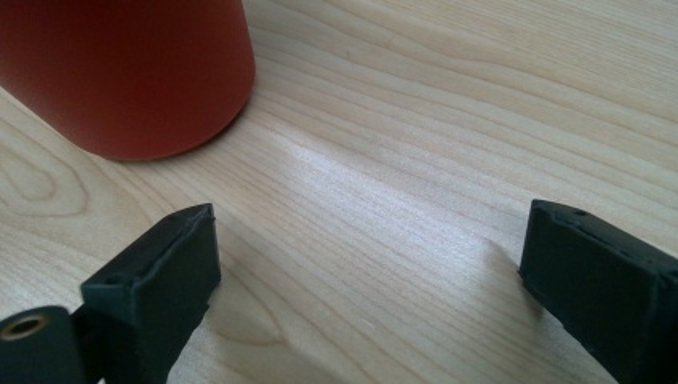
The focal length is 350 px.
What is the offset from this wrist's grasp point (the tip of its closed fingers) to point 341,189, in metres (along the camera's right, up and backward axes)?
(-0.008, 0.007, 0.000)

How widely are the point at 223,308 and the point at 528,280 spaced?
8.2 cm

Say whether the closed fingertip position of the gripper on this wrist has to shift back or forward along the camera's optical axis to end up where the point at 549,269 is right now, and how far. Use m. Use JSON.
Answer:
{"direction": "back", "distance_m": 0.036}

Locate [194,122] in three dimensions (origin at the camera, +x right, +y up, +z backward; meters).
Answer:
(-0.045, 0.022, -0.108)

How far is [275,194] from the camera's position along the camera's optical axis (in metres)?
0.112

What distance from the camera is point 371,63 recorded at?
0.139 meters

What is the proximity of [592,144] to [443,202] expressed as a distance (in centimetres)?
5.9

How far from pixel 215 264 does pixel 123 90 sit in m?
0.051

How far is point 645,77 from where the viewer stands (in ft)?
0.442

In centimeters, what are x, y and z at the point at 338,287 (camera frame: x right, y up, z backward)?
(0.0, -2.7, -9.8)

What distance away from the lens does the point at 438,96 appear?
0.131m

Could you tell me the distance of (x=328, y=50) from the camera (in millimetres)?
143

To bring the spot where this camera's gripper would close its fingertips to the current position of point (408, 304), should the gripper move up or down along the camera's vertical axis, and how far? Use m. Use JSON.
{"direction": "down", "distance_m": 0.025}

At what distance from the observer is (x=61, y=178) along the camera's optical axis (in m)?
0.115

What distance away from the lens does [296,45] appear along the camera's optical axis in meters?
0.145

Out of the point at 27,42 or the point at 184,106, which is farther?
the point at 184,106

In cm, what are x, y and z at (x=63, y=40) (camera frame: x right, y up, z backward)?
(-5.9, 3.2, -7.4)

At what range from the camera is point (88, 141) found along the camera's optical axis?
10.5cm

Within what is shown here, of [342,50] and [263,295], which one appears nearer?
[263,295]

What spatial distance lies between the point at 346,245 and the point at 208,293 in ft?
0.134

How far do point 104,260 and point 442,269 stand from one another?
9.9 centimetres

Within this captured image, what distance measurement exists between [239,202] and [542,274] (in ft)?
0.282

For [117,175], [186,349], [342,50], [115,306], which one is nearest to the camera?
[115,306]

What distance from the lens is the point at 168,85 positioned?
0.309 feet

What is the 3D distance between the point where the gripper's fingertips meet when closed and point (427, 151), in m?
0.031

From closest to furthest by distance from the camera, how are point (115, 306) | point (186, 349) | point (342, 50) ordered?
point (115, 306)
point (186, 349)
point (342, 50)
